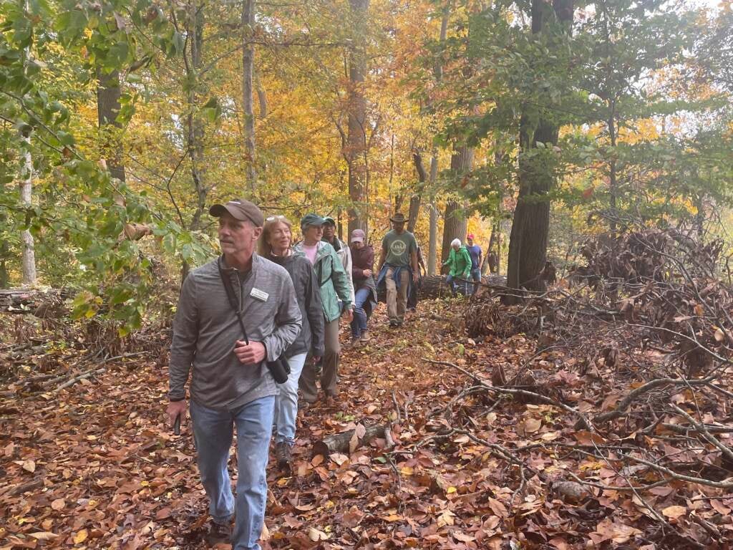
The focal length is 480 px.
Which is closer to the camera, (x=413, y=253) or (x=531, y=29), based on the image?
(x=531, y=29)

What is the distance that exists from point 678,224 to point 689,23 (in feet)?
9.60

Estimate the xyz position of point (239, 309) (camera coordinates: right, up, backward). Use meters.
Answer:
(-0.78, -0.21, -2.96)

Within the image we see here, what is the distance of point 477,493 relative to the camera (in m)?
3.45

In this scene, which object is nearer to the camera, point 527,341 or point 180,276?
point 527,341

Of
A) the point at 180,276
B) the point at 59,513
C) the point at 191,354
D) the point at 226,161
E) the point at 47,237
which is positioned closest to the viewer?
the point at 191,354

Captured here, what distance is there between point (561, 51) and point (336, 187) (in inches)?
595

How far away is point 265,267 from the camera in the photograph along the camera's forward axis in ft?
10.4

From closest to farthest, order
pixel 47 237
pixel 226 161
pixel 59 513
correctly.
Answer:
pixel 59 513
pixel 47 237
pixel 226 161

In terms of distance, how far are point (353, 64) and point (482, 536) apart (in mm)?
10562

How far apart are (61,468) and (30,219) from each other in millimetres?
2880

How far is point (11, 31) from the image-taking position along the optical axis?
7.86 feet

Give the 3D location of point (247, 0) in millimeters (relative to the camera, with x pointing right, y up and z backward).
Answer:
(-1988, 4579, -7988)

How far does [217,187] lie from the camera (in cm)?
721

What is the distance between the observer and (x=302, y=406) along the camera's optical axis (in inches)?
225

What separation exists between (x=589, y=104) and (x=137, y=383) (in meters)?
7.72

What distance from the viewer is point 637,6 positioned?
626 centimetres

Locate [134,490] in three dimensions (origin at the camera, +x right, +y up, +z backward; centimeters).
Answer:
(-209, -195, -432)

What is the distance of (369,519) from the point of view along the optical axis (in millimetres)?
3424

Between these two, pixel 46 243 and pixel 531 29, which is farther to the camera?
pixel 531 29

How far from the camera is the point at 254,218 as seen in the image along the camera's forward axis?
304 centimetres

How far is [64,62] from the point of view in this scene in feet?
30.2

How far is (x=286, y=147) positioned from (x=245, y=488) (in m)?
8.89
